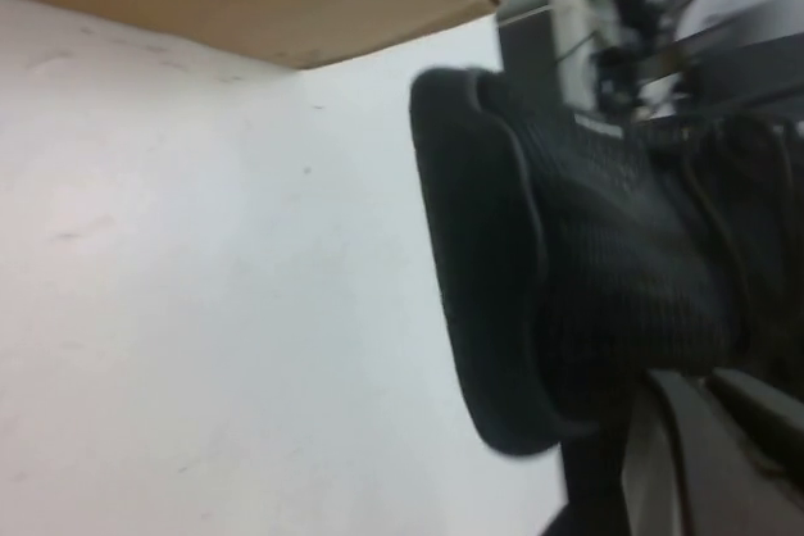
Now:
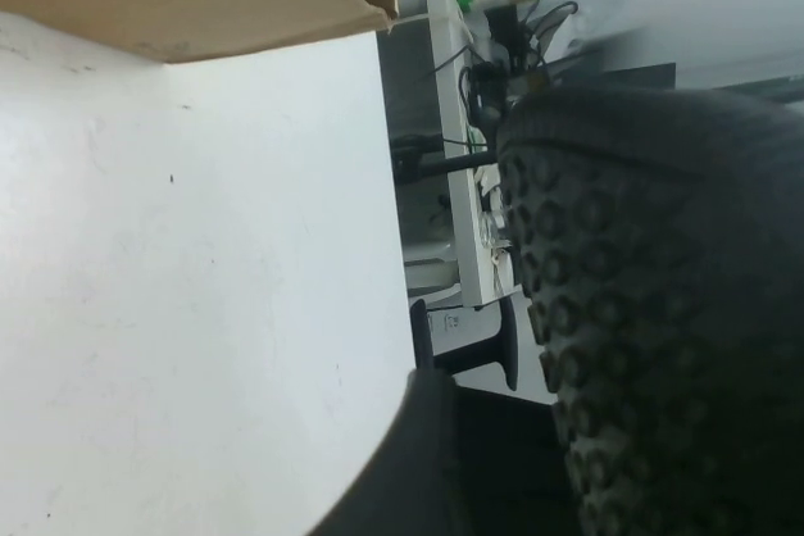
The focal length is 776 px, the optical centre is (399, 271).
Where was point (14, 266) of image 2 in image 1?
[186, 245]
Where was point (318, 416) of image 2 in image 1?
[452, 387]
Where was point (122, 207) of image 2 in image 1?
[269, 195]
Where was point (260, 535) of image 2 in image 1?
[403, 491]
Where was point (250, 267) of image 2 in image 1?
[382, 249]
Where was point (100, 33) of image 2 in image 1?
[244, 47]
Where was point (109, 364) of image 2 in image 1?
[265, 330]
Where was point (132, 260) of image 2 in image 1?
[280, 242]
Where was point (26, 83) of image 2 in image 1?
[187, 94]
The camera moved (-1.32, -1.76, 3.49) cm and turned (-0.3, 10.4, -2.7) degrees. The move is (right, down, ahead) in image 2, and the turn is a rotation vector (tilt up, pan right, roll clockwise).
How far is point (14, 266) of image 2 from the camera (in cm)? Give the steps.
Same point in image 1: (186, 245)
Lens distortion: small
Without the rotation = (186, 245) rotated by (0.3, -10.4, 2.7) degrees = (26, 225)
Parallax in y = 225 - 266 = -41 px
Pixels from centre = 225 - 271 = -46 px
Depth = (focal length · move down - pixels from centre · move ahead) / parallax = (776 · (-1.76) - (-46) · 3.49) / (-41) = (-1365.76 - (-160.54)) / (-41) = -1205.22 / (-41) = 29.4 cm
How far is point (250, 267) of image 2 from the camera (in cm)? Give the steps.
Same point in image 1: (382, 249)
Lens distortion: small
Without the rotation = (382, 249) rotated by (0.3, -10.4, 2.7) degrees = (240, 240)
Parallax in y = 240 - 267 = -27 px
Pixels from centre = 240 - 271 = -31 px
Depth = (focal length · move down - pixels from centre · move ahead) / parallax = (776 · (-1.76) - (-31) · 3.49) / (-27) = (-1365.76 - (-108.19)) / (-27) = -1257.57 / (-27) = 46.6 cm
